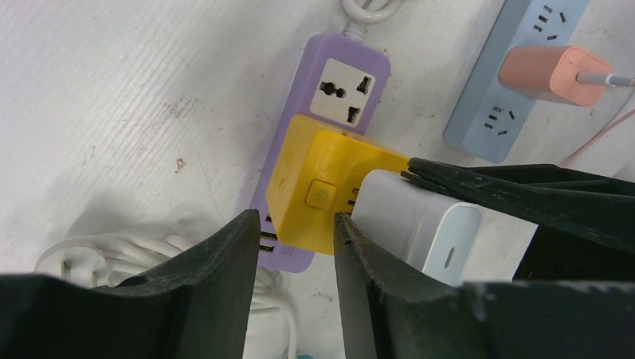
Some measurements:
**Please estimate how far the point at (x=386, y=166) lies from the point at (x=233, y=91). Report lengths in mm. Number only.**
117

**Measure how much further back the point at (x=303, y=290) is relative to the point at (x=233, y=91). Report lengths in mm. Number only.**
69

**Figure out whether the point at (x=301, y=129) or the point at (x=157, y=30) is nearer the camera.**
point at (x=301, y=129)

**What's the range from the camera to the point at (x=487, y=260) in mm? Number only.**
335

